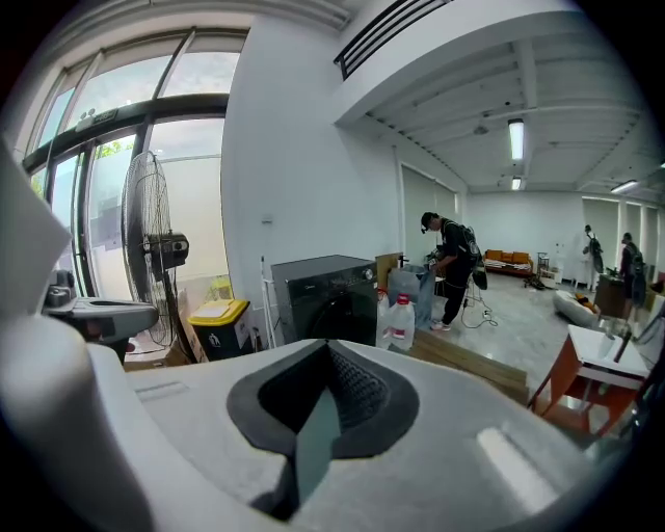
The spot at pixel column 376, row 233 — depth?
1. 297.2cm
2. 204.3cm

2. 204.3cm

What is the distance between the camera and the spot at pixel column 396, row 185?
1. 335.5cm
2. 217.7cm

2. 217.7cm

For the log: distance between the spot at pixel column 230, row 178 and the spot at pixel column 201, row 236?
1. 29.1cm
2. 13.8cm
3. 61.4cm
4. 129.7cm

3. 61.4cm

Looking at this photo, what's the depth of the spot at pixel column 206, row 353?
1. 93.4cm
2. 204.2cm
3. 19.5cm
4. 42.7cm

1. 93.4cm

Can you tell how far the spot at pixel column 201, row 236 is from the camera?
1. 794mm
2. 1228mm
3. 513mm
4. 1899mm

2. 1228mm

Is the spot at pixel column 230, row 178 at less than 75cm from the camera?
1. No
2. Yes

1. No

